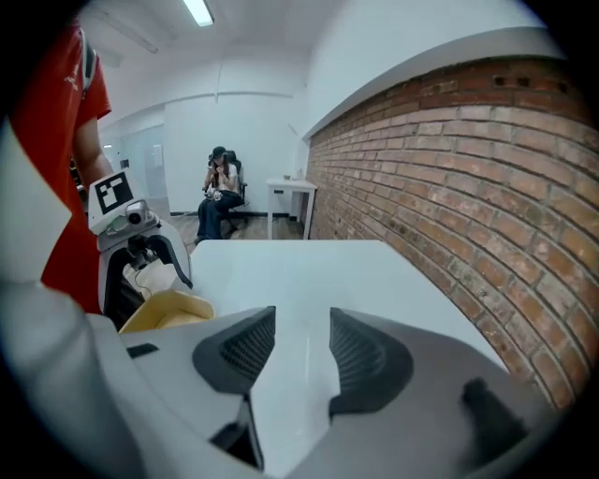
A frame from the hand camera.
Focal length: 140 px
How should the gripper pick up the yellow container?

Grip it gently by its rim and keep it level so that anything inside doesn't spill.

Please identify which of the spot at pixel x=250, y=121 and the spot at pixel x=342, y=149 is nearest the camera.

spot at pixel x=342, y=149

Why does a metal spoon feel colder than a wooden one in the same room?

Metal conducts heat away from your hand faster than wood does, so it feels colder even at the same temperature.

Please verify whether the lens is less than 1 m from the small white table at x=289, y=187.

Nope

What is the distance between the camera and the seated person at x=224, y=183 in m? Digits only.

1.74

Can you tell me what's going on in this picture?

A wide-angle view shows gripper jaws over a white table, with another gripper and a yellow container on the left, someone in red standing beside them, a person seated in the background, and a brick wall on the right.

Check whether the spot at pixel x=227, y=188 lies at a greater depth than the spot at pixel x=328, y=193.

Yep

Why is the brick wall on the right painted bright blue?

It isn't blue; the bricks are reddish-brown with pale mortar between them.

